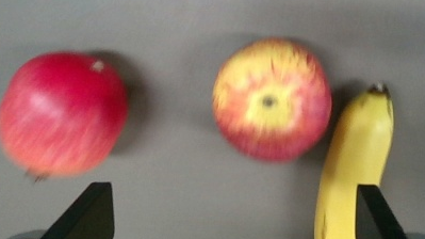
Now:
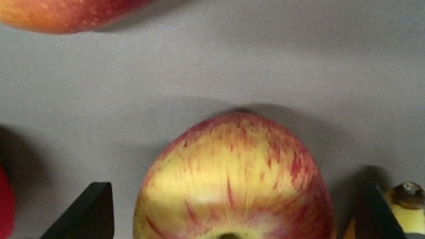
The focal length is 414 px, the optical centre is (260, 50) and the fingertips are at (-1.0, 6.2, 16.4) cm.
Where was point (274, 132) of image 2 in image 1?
[296, 44]
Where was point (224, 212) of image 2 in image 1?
[269, 78]
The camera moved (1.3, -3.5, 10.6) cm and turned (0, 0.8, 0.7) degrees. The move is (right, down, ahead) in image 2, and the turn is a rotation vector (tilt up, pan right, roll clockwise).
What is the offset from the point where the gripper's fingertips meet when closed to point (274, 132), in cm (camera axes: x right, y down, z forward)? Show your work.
Same point in image 1: (296, 44)
Lens distortion: small
Corrected for the turn = (296, 44) rotated by (0, -0.8, -0.7) degrees = (290, 44)
Parallax in y = 44 - 132 = -88 px
Pixels from centre = 44 - 50 = -6 px
Depth = (focal length × move down - pixels from centre × move ahead) / parallax = (414 × (-3.5) - (-6) × 10.6) / (-88) = (-1449 - (-63.6)) / (-88) = -1385.4 / (-88) = 15.7 cm
Right of the camera = (x - centre x) × depth / focal length = (274 - 260) × 15.7 / 414 = 0.5 cm
Down from the camera = (y - centre y) × depth / focal length = (132 - 50) × 15.7 / 414 = 3.1 cm
From the fingertips = (right, down, depth) - fingertips = (0.5, 3.1, 15.7) - (-1.0, 6.2, 16.4) = (1.5, -3.1, -0.7) cm
Between the fingers? no
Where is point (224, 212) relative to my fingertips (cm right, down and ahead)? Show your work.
Same point in image 1: (269, 78)
Lens distortion: small
Corrected for the turn = (269, 78) rotated by (0, -0.8, -0.7) degrees = (264, 78)
Parallax in y = 78 - 212 = -134 px
Pixels from centre = 78 - 50 = 28 px
Depth = (focal length × move down - pixels from centre × move ahead) / parallax = (414 × (-3.5) - 28 × 10.6) / (-134) = (-1449 - 296.8) / (-134) = -1745.8 / (-134) = 13.0 cm
Right of the camera = (x - centre x) × depth / focal length = (224 - 260) × 13.0 / 414 = -1.1 cm
Down from the camera = (y - centre y) × depth / focal length = (212 - 50) × 13.0 / 414 = 5.1 cm
From the fingertips = (right, down, depth) - fingertips = (-1.1, 5.1, 13.0) - (-1.0, 6.2, 16.4) = (-0.1, -1.1, -3.4) cm
Between the fingers? maybe
